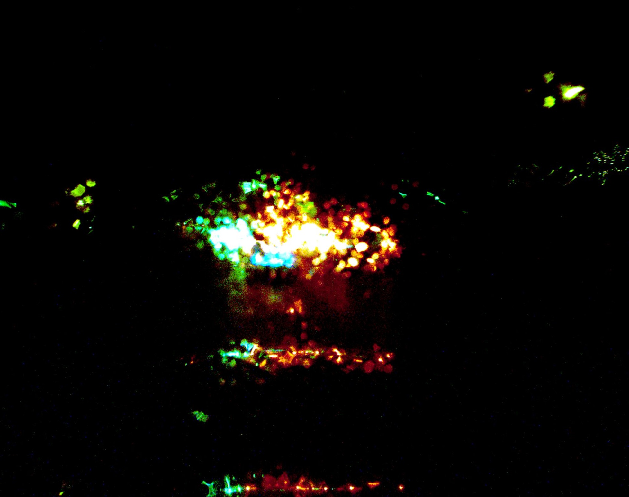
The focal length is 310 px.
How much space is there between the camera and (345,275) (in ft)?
35.2

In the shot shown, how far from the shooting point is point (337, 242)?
36.2 ft

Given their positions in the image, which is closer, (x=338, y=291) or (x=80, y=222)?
(x=338, y=291)

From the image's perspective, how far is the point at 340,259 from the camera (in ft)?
36.2

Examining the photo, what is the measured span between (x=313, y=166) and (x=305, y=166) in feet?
4.53

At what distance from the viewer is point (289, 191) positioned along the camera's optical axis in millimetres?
54931

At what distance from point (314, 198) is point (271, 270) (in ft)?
153

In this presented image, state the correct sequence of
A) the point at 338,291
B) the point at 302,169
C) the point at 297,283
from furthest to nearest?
the point at 302,169, the point at 297,283, the point at 338,291

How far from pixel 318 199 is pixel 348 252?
45.2 metres

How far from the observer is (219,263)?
543 inches

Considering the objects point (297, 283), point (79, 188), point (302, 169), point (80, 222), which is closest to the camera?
point (297, 283)

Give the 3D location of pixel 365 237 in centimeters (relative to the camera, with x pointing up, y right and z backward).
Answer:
(39, 176, -1107)

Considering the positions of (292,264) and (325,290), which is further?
(292,264)

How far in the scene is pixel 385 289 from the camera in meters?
7.95

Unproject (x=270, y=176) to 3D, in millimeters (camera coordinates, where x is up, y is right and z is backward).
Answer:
(6585, -4069, -28578)

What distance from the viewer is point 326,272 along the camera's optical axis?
1087 centimetres

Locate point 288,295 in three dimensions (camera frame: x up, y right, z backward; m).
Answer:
(-1.42, -0.79, -9.65)

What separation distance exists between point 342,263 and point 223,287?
4.53 m

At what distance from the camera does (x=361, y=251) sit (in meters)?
11.0

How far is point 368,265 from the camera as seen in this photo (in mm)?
11051

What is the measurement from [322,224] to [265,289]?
1903 inches

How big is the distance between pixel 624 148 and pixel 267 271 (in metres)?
20.1
